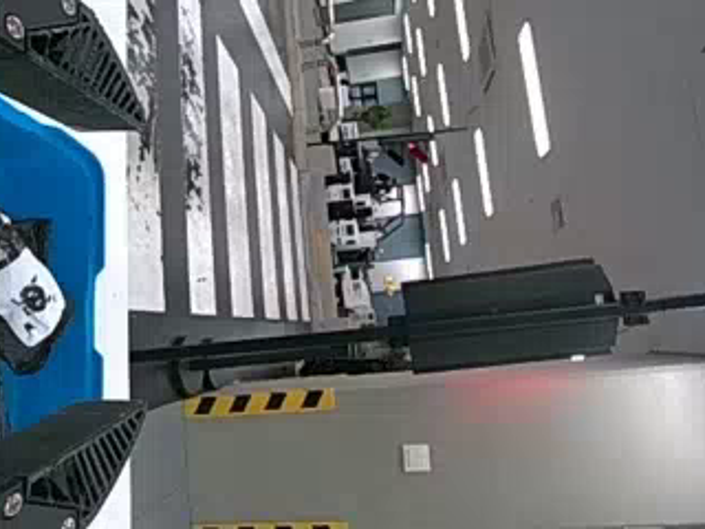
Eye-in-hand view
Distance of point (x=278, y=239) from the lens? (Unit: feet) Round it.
17

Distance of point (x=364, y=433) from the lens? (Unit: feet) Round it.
8

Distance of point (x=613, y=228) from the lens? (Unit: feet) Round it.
11

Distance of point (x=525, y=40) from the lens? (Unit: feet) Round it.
15

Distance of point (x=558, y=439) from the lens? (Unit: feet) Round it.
8

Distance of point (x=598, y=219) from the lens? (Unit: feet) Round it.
12

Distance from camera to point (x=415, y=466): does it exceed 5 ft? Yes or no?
yes

